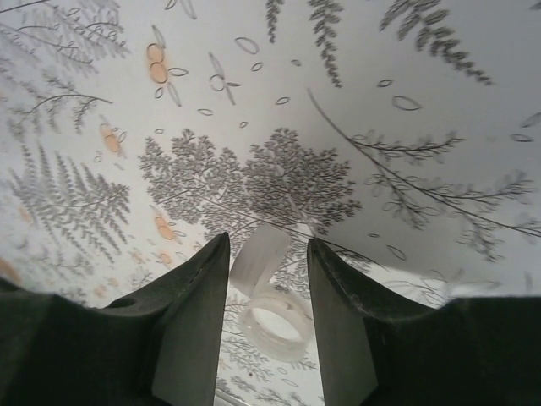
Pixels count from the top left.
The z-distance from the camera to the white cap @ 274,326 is 0.196 meters.
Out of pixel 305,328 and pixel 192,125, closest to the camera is pixel 192,125.
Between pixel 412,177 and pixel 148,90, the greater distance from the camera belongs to pixel 148,90.
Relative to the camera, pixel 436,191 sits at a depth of 0.114 meters.
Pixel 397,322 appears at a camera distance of 0.044 meters.
